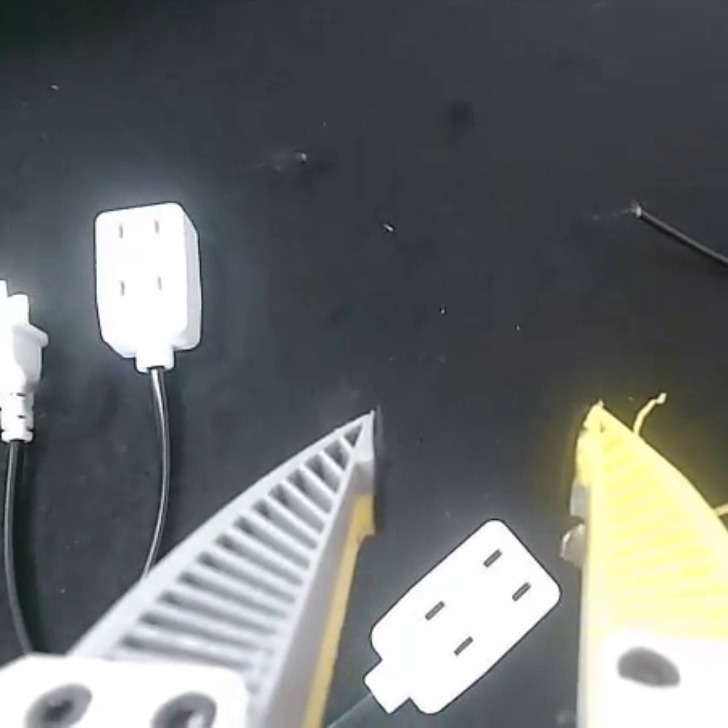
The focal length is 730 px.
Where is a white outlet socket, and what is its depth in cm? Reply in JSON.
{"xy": [466, 616], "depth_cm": 21.9}
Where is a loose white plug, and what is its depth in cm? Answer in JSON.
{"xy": [7, 350], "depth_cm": 24.5}
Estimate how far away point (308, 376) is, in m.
0.258
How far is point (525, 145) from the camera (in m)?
0.308
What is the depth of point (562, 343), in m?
0.263
